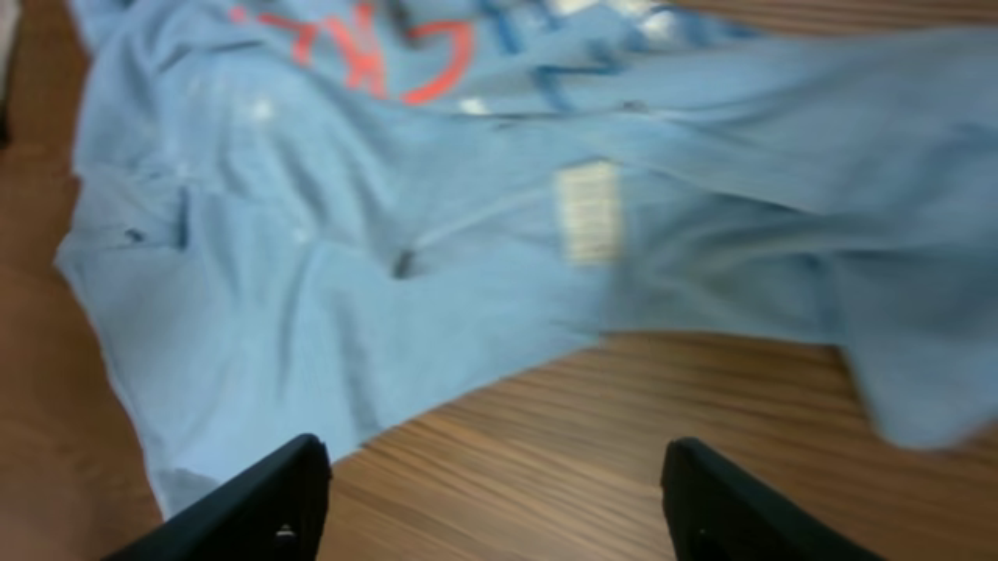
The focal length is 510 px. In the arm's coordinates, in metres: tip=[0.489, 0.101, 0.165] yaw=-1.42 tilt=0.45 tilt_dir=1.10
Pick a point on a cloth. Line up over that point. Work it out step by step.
Cloth: at (417, 189)
Spot straight below the gripper: (621, 295)
Error right in the image ≈ -0.117 m
Error up in the image ≈ 0.050 m
Image right, in the arm's axes = (cos(yaw), sin(yaw)) = (cos(-1.42), sin(-1.42)) = (0.150, -0.989)
Image up, in the arm's axes = (-sin(yaw), cos(yaw)) = (0.989, 0.150)
Move = error right * image right + error up * image up = -0.117 * (0.150, -0.989) + 0.050 * (0.989, 0.150) = (0.032, 0.123) m
Target = tip + move = (0.489, 0.101) + (0.032, 0.123) = (0.521, 0.224) m
Distance to move = sqrt(0.032^2 + 0.123^2) = 0.127 m
Lined up to begin with (within 0.02 m)? 0.127 >= 0.02, so no
